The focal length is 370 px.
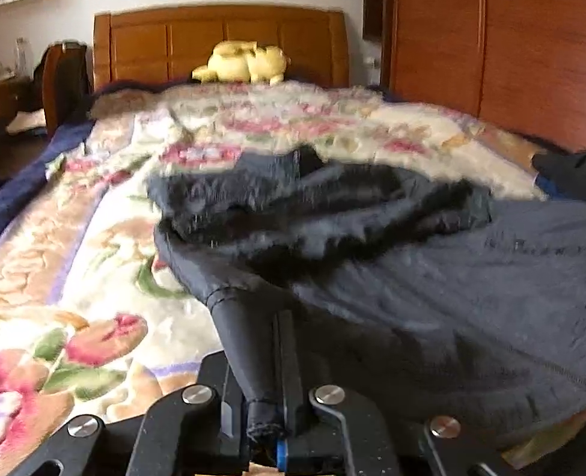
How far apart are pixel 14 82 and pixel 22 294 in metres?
1.624

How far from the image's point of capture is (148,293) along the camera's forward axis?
0.369 m

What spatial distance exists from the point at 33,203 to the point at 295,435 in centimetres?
68.5

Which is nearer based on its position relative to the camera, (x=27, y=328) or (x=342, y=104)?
(x=27, y=328)

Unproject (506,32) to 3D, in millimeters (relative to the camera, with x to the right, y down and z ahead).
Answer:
(755, -701, 993)

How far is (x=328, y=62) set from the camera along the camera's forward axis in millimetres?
1938

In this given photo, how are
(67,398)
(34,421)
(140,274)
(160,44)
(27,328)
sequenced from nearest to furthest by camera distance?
(34,421), (67,398), (27,328), (140,274), (160,44)

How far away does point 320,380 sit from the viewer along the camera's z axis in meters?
0.089

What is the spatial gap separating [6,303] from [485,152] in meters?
1.026

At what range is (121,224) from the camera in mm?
503

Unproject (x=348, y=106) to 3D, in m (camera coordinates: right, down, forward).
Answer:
(0.226, -0.519, 1.401)

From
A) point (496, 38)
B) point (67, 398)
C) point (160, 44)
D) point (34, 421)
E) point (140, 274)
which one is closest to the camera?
point (34, 421)

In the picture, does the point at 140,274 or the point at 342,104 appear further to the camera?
the point at 342,104

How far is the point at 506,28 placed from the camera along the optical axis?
3.229ft

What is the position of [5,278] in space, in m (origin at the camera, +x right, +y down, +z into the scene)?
(-0.359, 0.053, 0.364)

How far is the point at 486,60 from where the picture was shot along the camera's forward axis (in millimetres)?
1126

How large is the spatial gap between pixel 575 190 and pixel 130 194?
2.789 ft

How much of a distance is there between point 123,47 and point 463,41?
1.593 meters

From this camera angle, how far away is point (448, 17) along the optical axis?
1253 mm

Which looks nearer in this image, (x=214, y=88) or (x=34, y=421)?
(x=34, y=421)

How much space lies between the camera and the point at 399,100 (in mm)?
1575

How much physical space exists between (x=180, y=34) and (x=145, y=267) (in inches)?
66.53

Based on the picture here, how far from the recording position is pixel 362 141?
926 mm
